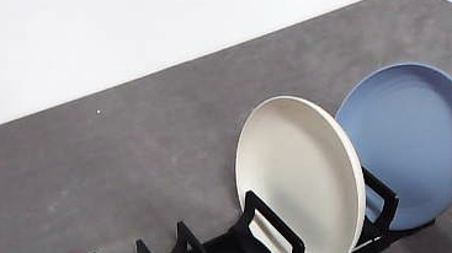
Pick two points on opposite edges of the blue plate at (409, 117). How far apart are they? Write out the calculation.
Physical size ≈ 18.5 cm
Edges: (382, 68), (451, 204)
Size in pixels = √((451 - 382)² + (204 - 68)²) = 153 px
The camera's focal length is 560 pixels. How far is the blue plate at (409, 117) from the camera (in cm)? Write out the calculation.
Distance from the camera = focal length · physical size / size in pixels = 560 · 18.5 / 153 = 67.7 cm
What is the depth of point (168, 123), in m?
0.86
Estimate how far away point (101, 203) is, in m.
0.74
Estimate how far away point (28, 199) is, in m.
0.75
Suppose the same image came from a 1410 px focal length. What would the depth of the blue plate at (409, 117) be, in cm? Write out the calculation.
Distance from the camera = focal length · physical size / size in pixels = 1410 · 18.5 / 153 = 170.5 cm
